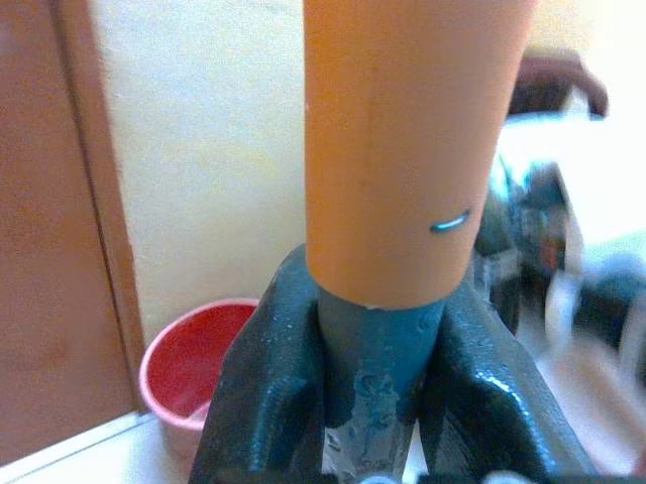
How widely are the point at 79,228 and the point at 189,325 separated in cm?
24.0

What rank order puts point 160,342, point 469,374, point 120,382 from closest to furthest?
point 469,374, point 160,342, point 120,382

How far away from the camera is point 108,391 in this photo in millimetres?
859

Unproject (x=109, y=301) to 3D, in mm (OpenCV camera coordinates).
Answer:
(-395, 111, 741)

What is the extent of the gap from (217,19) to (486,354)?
648mm

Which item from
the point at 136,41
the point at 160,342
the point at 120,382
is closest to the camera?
the point at 136,41

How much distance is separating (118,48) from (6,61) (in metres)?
0.125

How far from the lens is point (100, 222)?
65.7 cm

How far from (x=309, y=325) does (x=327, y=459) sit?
0.112ft

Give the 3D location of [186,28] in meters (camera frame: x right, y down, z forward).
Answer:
(-0.197, -0.297, 0.571)

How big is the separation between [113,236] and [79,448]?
0.459 m

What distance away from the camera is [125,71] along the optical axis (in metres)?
0.563

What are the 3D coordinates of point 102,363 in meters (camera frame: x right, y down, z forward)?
(-0.447, 0.244, 0.812)

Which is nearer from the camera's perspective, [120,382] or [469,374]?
[469,374]

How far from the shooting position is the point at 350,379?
0.067 metres

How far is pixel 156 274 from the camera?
0.790 m

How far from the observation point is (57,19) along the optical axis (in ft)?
1.601

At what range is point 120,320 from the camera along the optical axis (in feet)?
2.537

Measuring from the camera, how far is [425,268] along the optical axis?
2.22 inches

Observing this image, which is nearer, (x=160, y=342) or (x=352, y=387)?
(x=352, y=387)

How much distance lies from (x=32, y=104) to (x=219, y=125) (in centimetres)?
25.6

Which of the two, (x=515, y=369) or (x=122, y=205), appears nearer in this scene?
(x=515, y=369)

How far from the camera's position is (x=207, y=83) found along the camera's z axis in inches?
24.89
